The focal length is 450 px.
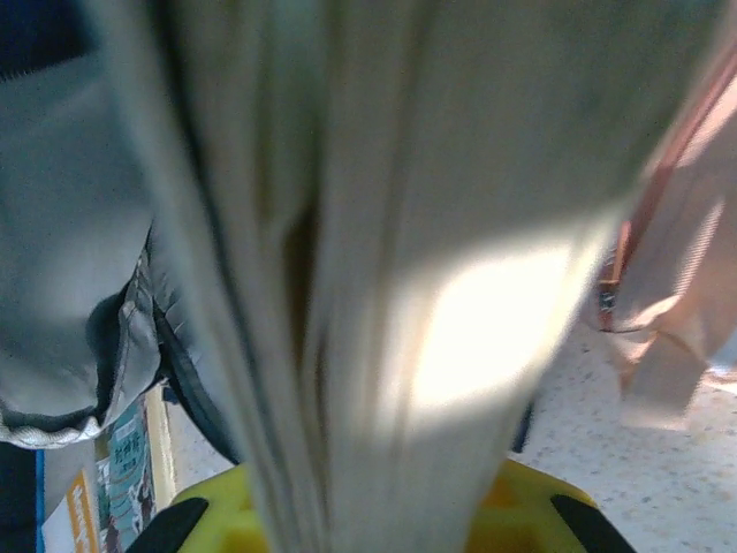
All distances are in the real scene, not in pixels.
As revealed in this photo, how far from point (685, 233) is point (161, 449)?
0.487 metres

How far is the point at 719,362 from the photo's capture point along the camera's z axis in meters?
0.171

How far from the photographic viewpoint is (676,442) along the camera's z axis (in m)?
0.199

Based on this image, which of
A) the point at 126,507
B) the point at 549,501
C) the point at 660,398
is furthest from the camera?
the point at 126,507

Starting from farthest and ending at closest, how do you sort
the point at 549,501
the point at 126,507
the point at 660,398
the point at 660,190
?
the point at 126,507 → the point at 660,190 → the point at 660,398 → the point at 549,501

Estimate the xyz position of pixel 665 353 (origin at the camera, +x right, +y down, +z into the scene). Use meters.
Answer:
(0.117, 0.029, 0.177)

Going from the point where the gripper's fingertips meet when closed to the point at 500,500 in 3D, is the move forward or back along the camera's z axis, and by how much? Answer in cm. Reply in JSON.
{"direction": "back", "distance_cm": 3.1}

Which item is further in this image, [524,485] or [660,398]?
[660,398]

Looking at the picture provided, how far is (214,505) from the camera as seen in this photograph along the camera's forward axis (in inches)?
2.42

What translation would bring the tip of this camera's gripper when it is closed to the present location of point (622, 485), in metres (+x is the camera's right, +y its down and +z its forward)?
(0.118, 0.062, 0.117)

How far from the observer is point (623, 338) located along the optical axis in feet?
0.613

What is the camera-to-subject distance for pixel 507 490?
2.53 inches

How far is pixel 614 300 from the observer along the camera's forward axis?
189 mm

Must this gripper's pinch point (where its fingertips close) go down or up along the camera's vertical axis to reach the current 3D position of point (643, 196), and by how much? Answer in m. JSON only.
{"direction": "up", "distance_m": 0.072}

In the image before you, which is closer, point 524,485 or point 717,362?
point 524,485

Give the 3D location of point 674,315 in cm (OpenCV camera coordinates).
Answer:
(12.3, 1.4, 18.1)

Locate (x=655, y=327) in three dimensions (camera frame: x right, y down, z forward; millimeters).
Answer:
(116, 19, 182)

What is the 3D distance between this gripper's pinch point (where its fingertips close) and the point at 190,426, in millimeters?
415

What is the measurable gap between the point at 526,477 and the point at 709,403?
0.178 metres

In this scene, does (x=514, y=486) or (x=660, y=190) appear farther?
(x=660, y=190)

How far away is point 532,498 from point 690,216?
0.577 feet

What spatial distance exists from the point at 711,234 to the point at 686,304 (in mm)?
30

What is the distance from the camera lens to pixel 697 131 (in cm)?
19.7

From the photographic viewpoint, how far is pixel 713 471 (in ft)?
0.623

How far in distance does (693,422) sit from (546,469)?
2.84 inches

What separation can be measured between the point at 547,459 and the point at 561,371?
0.046 m

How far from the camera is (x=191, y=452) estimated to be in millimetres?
442
